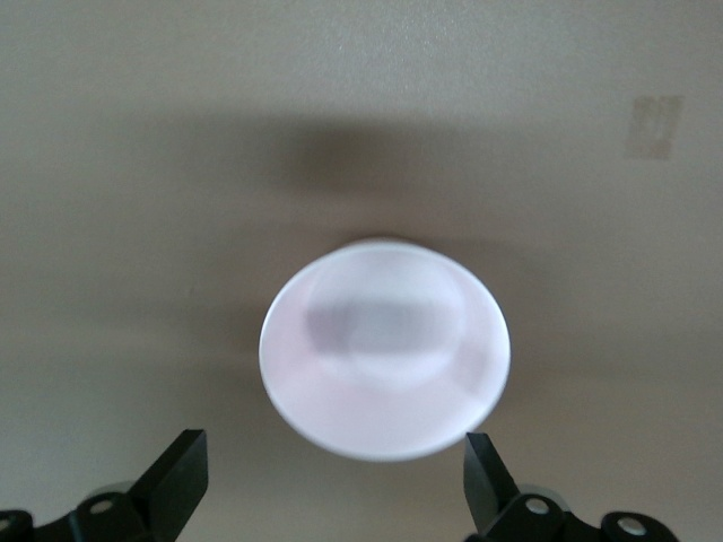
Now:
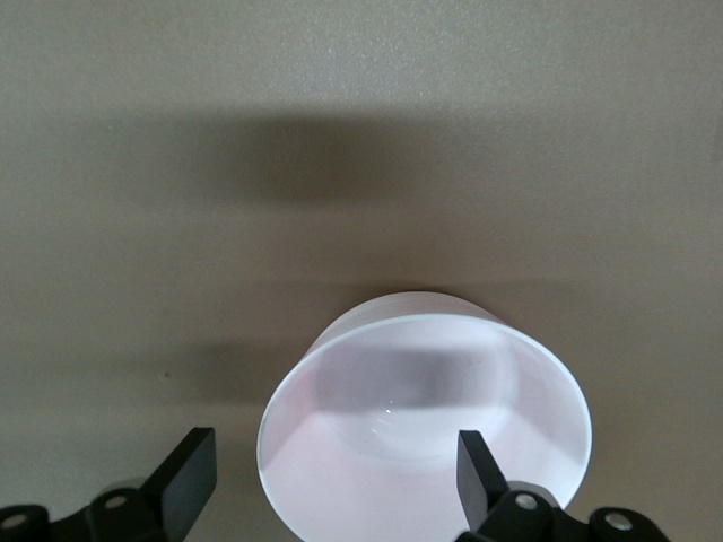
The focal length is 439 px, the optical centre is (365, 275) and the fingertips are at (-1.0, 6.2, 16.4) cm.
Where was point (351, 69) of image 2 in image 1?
[355, 63]
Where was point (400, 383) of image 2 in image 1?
[373, 323]
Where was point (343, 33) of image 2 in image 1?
[352, 35]
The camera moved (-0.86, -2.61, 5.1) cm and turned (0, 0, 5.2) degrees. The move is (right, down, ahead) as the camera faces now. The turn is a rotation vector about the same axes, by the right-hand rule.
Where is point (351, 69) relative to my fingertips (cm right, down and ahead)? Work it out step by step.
Match in image 1: (355, 63)
Lens distortion: small
Corrected for the turn = (355, 63) rotated by (0, 0, -5.2) degrees = (336, 65)
Shift in x = 336 − 351 = -15 px
Pixels from centre = 336 − 365 = -29 px
Depth = (focal length × move right − pixels from centre × move ahead) / shift = (439 × (-0.86) − (-29) × 5.1) / (-15) = (-377.54 − (-147.9)) / (-15) = -229.64 / (-15) = 15.3 cm
Right of the camera = (x − centre x) × depth / focal length = (351 − 365) × 15.3 / 439 = -0.5 cm
Down from the camera = (y − centre y) × depth / focal length = (69 − 275) × 15.3 / 439 = -7.2 cm
Offset = (right, down, depth) − fingertips = (-0.5, -7.2, 15.3) − (-1.0, 6.2, 16.4) = (0.5, -13.4, -1.1) cm
Would the fingertips close on that exact spot? no
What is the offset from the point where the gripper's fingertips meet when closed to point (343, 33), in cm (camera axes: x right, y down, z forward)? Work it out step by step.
Match in image 1: (352, 35)
Lens distortion: small
Corrected for the turn = (352, 35) rotated by (0, 0, -5.2) degrees = (330, 37)
Shift in x = 330 − 343 = -13 px
Pixels from centre = 330 − 365 = -35 px
Depth = (focal length × move right − pixels from centre × move ahead) / shift = (439 × (-0.86) − (-35) × 5.1) / (-13) = (-377.54 − (-178.5)) / (-13) = -199.04 / (-13) = 15.3 cm
Right of the camera = (x − centre x) × depth / focal length = (343 − 365) × 15.3 / 439 = -0.8 cm
Down from the camera = (y − centre y) × depth / focal length = (33 − 275) × 15.3 / 439 = -8.4 cm
Offset = (right, down, depth) − fingertips = (-0.8, -8.4, 15.3) − (-1.0, 6.2, 16.4) = (0.2, -14.6, -1.1) cm
Would the fingertips close on that exact spot? no
